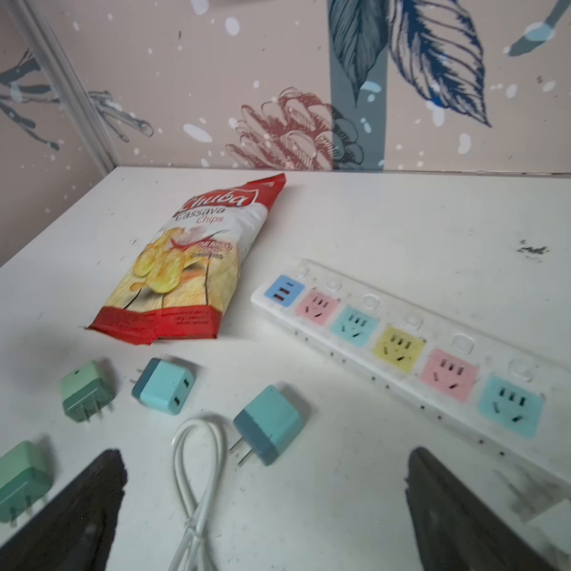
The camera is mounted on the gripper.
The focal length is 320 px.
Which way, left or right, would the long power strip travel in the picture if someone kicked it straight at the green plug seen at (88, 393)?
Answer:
Left
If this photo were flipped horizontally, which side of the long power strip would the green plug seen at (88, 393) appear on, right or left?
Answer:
Right
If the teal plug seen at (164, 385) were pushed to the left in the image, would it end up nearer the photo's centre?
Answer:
No
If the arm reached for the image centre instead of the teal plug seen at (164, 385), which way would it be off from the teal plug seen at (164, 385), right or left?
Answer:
Right
